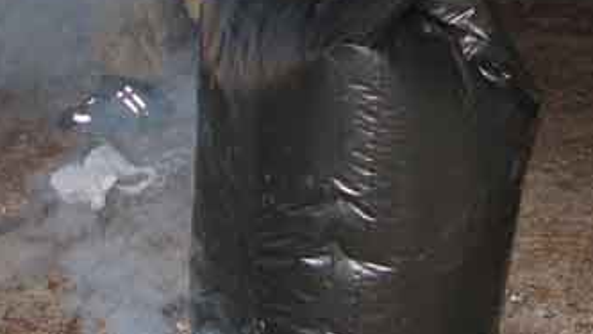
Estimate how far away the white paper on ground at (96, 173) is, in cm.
338.1
